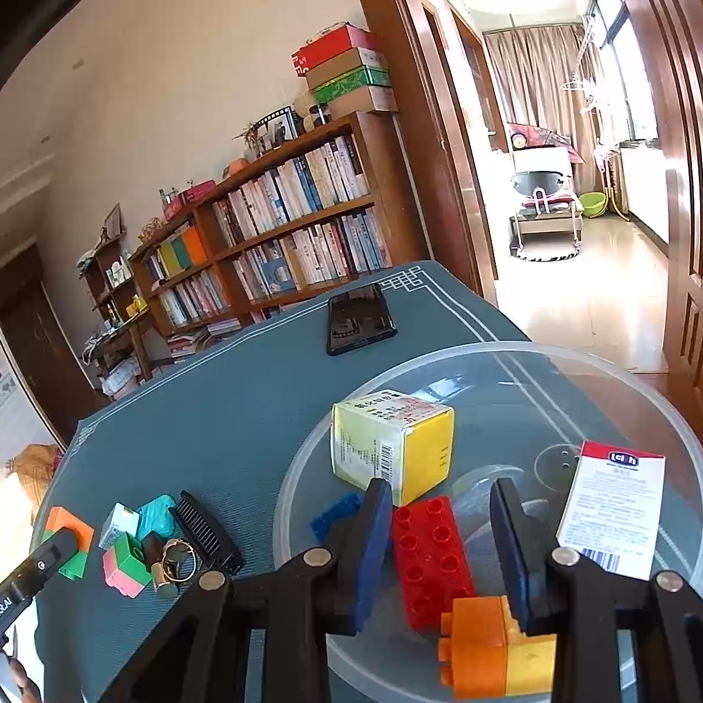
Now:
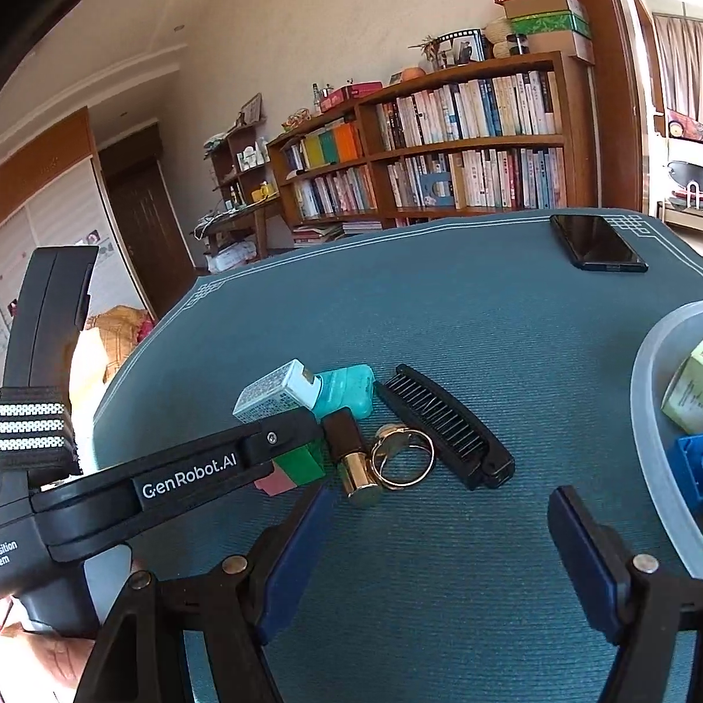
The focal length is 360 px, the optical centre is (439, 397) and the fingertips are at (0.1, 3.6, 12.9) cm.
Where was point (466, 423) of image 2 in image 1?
[212, 531]
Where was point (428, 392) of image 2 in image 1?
[195, 511]
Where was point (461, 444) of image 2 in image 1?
[208, 547]
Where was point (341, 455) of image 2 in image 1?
[150, 565]
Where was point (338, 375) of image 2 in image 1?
[150, 506]
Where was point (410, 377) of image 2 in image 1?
[186, 501]
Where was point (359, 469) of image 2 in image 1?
[160, 573]
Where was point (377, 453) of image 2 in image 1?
[166, 560]
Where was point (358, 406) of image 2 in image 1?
[161, 528]
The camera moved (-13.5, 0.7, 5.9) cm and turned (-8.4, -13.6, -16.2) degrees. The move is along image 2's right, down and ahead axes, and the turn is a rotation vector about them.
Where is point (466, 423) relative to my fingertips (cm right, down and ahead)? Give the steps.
In image 1: (212, 531)
Lens distortion: too large to triangulate
Depth by eye ≈ 18.3 cm
Right of the camera = (x - centre x) · depth / focal length = (466 - 439) · 18.3 / 360 = 1.4 cm
Down from the camera = (y - centre y) · depth / focal length = (423 - 397) · 18.3 / 360 = 1.3 cm
From the fingertips = (right, down, depth) - fingertips = (1.4, 1.3, 18.3) - (0.1, 3.6, 12.9) = (1.3, -2.3, 5.4) cm
Between the fingers? no
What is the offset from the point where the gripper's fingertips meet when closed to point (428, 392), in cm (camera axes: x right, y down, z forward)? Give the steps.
In image 1: (195, 511)
Lens distortion: too large to triangulate
Depth by eye ≈ 20.6 cm
Right of the camera = (x - centre x) · depth / focal length = (428 - 439) · 20.6 / 360 = -0.6 cm
Down from the camera = (y - centre y) · depth / focal length = (392 - 397) · 20.6 / 360 = -0.3 cm
From the fingertips = (right, down, depth) - fingertips = (-0.6, -0.3, 20.6) - (0.1, 3.6, 12.9) = (-0.7, -3.9, 7.7) cm
Between the fingers? no
